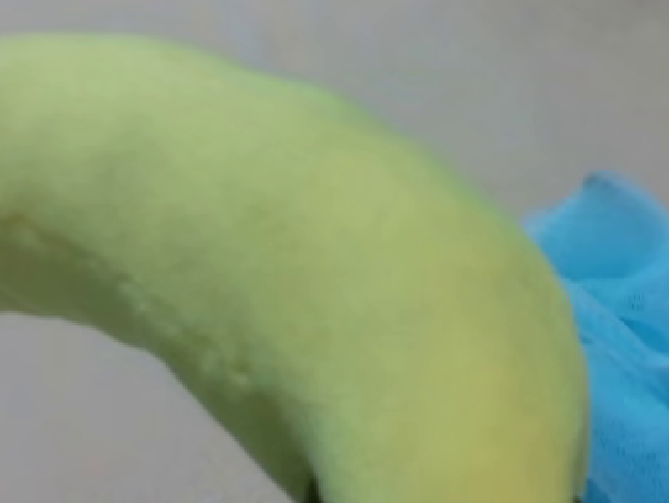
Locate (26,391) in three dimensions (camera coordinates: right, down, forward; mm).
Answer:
(-108, 49, 366)

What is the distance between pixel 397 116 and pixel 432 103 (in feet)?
0.057

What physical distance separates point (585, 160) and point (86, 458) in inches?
9.03

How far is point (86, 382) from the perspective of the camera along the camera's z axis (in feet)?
1.208

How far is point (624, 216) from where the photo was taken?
0.304 meters

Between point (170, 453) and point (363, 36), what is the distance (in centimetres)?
20.7

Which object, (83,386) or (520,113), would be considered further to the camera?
(520,113)

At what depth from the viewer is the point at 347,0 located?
1.535 feet

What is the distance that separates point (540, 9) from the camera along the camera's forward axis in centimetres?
46.6

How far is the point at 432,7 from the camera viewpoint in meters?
0.466

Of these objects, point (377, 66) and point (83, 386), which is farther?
point (377, 66)

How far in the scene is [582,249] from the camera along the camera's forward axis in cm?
30.6

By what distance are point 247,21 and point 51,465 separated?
21.4cm

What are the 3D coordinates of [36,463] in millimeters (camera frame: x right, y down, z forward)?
(-100, 72, 353)

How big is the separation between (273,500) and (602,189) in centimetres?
15.1

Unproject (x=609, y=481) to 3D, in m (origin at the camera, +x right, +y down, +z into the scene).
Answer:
(0.075, 0.063, 0.271)

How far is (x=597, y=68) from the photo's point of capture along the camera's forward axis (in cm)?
44.8

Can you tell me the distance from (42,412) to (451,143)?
19.2 centimetres

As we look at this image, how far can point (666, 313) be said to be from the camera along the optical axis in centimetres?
28.7

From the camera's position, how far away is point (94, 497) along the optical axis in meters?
0.346
